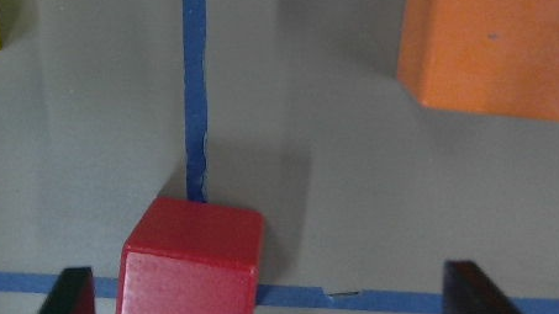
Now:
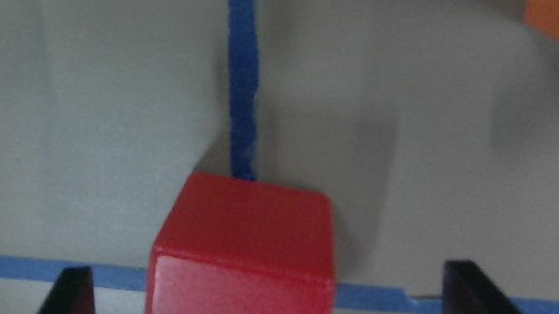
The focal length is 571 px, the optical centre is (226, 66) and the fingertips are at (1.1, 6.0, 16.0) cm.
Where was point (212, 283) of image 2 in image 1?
[168, 272]
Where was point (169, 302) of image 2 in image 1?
[136, 288]
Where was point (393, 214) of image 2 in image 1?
[311, 227]
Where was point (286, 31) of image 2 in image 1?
[227, 87]
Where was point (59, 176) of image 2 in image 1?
[51, 203]
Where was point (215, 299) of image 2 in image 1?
[170, 285]
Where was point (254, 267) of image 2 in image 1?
[199, 259]
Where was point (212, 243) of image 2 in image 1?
[169, 243]
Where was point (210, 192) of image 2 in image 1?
[170, 210]
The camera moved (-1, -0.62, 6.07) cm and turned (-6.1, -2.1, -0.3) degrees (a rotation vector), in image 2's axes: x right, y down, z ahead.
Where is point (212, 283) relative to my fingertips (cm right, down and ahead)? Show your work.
Same point in image 1: (168, 272)
Lens distortion: small
Without the rotation = (168, 272) rotated by (6.1, 2.1, 0.3) degrees = (190, 205)
Shift in y = 205 − 283 = -78 px
Pixels from centre = 205 − 66 = 139 px
Depth = (focal length × move down − pixels from centre × move ahead) / shift = (571 × (-0.62) − 139 × 6.07) / (-78) = (-354.02 − 843.73) / (-78) = -1197.75 / (-78) = 15.4 cm
Right of the camera = (x − centre x) × depth / focal length = (212 − 226) × 15.4 / 571 = -0.4 cm
Down from the camera = (y − centre y) × depth / focal length = (283 − 66) × 15.4 / 571 = 5.9 cm
Offset = (right, down, depth) − fingertips = (-0.4, 5.9, 15.4) − (1.1, 6.0, 16.0) = (-1.5, -0.1, -0.6) cm
If I closed now, would that point be between the fingertips? yes
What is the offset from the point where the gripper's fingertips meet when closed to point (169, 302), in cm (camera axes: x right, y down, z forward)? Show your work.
Same point in image 1: (136, 288)
Lens distortion: small
Without the rotation = (136, 288) rotated by (6.1, 2.1, 0.3) degrees = (159, 219)
Shift in y = 219 − 302 = -83 px
Pixels from centre = 219 − 66 = 153 px
Depth = (focal length × move down − pixels from centre × move ahead) / shift = (571 × (-0.62) − 153 × 6.07) / (-83) = (-354.02 − 928.71) / (-83) = -1282.73 / (-83) = 15.5 cm
Right of the camera = (x − centre x) × depth / focal length = (169 − 226) × 15.5 / 571 = -1.5 cm
Down from the camera = (y − centre y) × depth / focal length = (302 − 66) × 15.5 / 571 = 6.4 cm
Offset = (right, down, depth) − fingertips = (-1.5, 6.4, 15.5) − (1.1, 6.0, 16.0) = (-2.6, 0.4, -0.5) cm
If I closed now, would that point be between the fingertips? maybe
